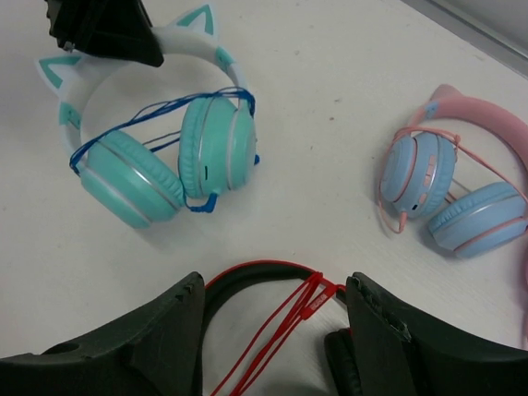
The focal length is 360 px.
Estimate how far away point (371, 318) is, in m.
0.109
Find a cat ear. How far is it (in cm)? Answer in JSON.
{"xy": [56, 71], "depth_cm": 31.9}
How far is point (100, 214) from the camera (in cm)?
41.3
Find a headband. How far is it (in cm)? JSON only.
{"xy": [448, 103], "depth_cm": 41.3}
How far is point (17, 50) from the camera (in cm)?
48.5
